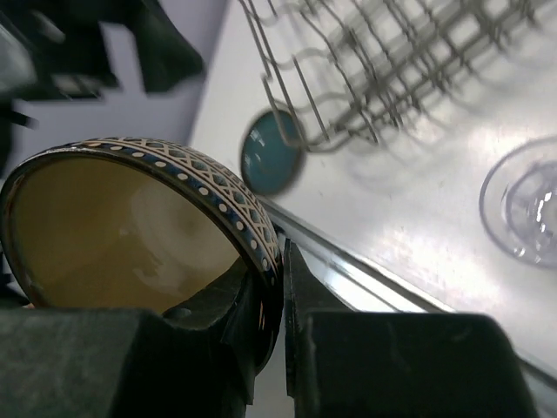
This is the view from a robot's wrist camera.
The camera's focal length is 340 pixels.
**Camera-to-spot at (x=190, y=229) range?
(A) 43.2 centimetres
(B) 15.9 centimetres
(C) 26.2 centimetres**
(B) 15.9 centimetres

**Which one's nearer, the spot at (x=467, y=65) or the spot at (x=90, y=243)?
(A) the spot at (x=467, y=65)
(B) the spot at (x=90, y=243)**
(B) the spot at (x=90, y=243)

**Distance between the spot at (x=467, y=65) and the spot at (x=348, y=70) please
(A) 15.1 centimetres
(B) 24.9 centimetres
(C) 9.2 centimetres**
(A) 15.1 centimetres

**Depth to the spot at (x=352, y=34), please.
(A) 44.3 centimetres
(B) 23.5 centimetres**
(A) 44.3 centimetres

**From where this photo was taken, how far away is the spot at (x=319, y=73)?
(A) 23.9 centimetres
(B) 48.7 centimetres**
(B) 48.7 centimetres

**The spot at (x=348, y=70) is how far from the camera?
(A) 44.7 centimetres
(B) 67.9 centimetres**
(A) 44.7 centimetres

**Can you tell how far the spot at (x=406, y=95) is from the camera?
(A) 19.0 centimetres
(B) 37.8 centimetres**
(B) 37.8 centimetres

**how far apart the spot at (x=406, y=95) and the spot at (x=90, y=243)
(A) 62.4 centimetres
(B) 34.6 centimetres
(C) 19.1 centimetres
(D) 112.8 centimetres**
(B) 34.6 centimetres

